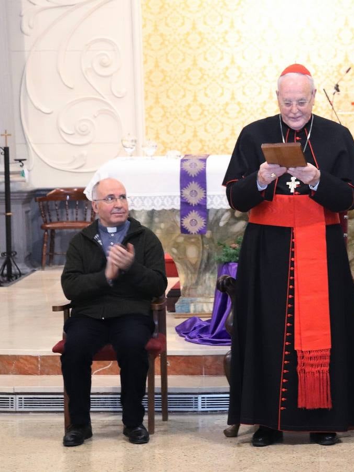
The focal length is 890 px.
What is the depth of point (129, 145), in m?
7.297
